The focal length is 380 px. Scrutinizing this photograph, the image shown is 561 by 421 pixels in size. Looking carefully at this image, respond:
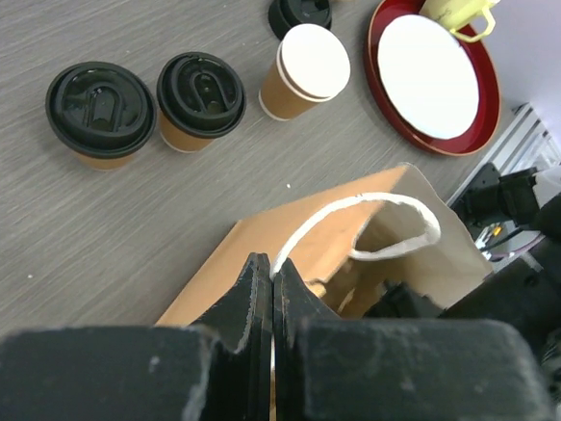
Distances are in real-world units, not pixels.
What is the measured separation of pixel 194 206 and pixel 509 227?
1.862ft

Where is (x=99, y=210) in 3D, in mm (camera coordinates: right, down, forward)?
(-193, 0, 400)

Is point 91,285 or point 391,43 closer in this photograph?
point 91,285

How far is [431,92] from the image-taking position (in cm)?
61.7

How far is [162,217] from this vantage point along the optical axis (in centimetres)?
42.7

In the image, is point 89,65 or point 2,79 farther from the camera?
point 2,79

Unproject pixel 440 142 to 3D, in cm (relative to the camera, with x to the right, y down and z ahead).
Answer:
(26.1, -11.2, 61.8)

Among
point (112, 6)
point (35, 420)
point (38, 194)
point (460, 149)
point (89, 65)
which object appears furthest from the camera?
point (460, 149)

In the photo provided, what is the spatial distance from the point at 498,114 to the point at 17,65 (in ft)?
2.42

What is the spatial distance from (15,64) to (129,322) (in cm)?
29.6

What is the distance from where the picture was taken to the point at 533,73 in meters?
0.74

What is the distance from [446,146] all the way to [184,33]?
1.435 feet

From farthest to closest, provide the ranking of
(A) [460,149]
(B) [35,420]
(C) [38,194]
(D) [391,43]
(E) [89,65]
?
(A) [460,149] → (D) [391,43] → (C) [38,194] → (E) [89,65] → (B) [35,420]

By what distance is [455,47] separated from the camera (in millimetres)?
640

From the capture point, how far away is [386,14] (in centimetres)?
62.9

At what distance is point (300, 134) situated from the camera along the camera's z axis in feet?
1.73

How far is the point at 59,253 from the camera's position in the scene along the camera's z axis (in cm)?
37.7

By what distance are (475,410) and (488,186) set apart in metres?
0.66

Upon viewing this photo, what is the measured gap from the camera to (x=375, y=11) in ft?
1.97

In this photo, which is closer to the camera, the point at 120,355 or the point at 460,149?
the point at 120,355

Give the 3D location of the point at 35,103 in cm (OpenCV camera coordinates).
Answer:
(-25.8, -11.2, 39.3)

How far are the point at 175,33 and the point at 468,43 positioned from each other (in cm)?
53.5

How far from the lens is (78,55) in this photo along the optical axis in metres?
0.42
